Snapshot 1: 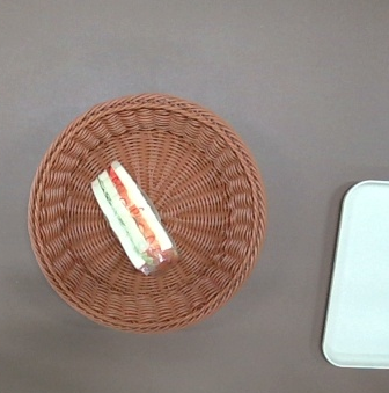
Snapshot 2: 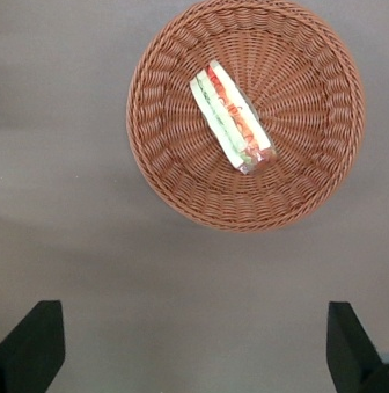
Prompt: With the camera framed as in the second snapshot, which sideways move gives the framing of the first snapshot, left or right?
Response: right

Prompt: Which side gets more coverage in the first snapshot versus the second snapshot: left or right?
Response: right

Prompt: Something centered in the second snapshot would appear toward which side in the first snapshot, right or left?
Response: left

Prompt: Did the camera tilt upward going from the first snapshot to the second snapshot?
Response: no

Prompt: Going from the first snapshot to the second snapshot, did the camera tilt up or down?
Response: down

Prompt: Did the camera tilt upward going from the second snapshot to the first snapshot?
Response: yes

